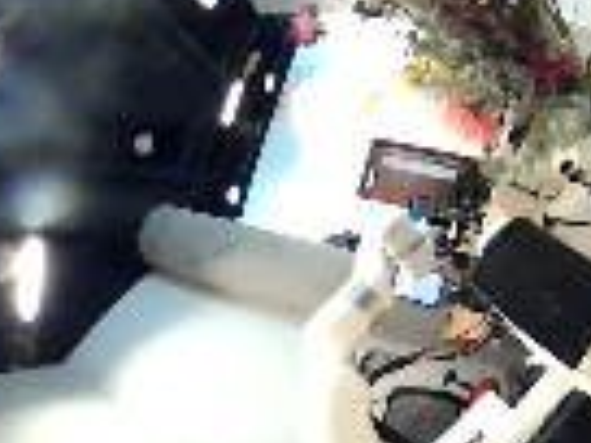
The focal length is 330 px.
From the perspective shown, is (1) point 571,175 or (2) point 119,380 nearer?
(1) point 571,175

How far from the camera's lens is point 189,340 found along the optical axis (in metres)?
2.456

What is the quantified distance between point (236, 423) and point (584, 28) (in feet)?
12.046

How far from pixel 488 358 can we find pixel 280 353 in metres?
1.686

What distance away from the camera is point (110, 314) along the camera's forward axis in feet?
8.798

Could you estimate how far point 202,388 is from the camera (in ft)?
6.628

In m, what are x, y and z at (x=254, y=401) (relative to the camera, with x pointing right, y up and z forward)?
(-0.300, -1.168, 1.951)

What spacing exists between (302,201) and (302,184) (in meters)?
0.227

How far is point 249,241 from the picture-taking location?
109.41 inches

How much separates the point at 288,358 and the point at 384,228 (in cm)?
204.3

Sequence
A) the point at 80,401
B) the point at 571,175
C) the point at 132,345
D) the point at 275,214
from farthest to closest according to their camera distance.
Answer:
1. the point at 275,214
2. the point at 132,345
3. the point at 80,401
4. the point at 571,175

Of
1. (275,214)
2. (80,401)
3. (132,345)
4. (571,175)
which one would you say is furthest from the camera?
(275,214)

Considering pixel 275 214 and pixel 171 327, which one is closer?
pixel 171 327

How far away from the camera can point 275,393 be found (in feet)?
6.693

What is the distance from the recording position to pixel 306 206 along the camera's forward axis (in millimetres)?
4090

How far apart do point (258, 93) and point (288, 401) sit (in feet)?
13.064

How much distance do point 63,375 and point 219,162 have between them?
3062 millimetres

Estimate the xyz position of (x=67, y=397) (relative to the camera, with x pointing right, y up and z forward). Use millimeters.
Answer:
(-1615, -1114, 1804)

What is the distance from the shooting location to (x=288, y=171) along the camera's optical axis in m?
4.248

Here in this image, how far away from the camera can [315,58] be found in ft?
14.785

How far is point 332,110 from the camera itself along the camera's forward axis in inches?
167.99

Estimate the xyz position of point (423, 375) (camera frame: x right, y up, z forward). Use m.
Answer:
(0.954, -1.148, 2.155)

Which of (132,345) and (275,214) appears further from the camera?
(275,214)
